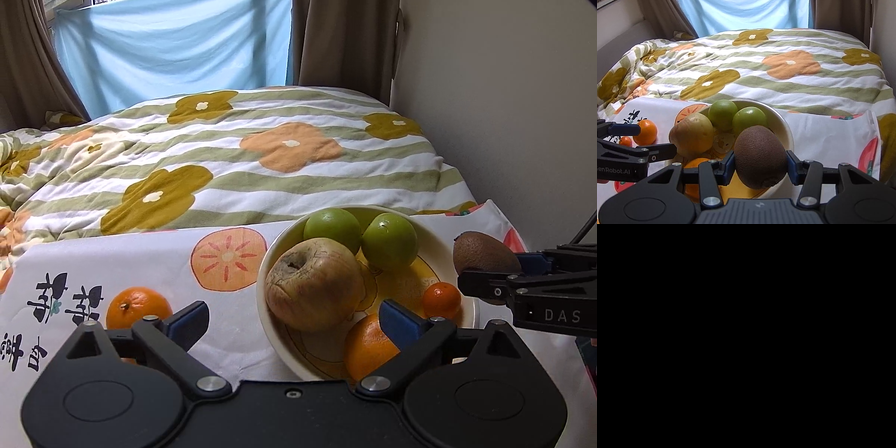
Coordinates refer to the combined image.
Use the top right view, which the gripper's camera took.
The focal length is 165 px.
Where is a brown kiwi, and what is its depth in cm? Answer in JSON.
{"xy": [760, 156], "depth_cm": 11.6}
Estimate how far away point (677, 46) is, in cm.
123.3
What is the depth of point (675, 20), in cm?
140.7
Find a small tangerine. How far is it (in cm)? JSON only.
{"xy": [625, 141], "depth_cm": 28.5}
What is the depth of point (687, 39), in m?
1.512
